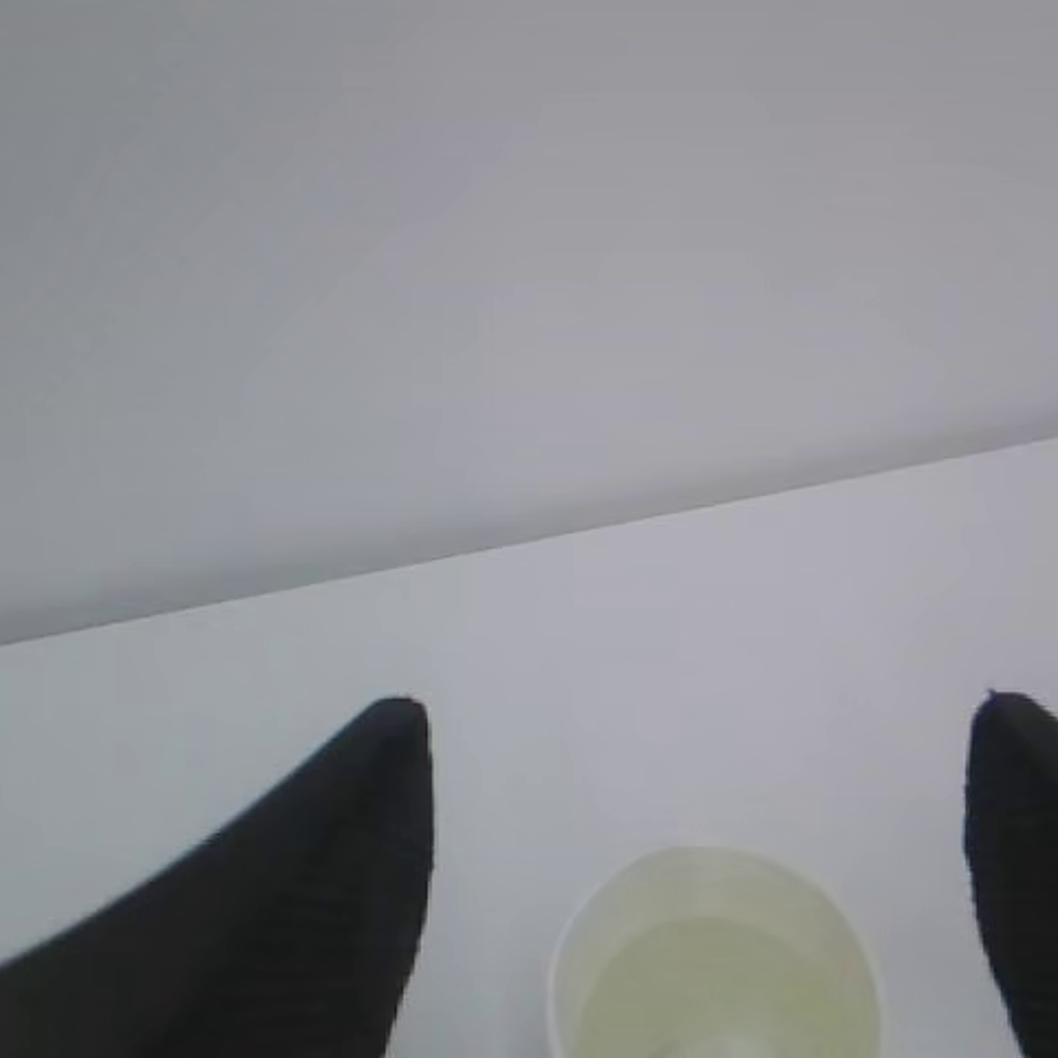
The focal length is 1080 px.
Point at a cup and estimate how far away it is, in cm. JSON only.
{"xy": [717, 955], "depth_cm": 26.3}
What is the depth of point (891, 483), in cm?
51.5
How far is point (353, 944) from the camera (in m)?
0.096
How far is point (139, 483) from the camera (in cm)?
43.9
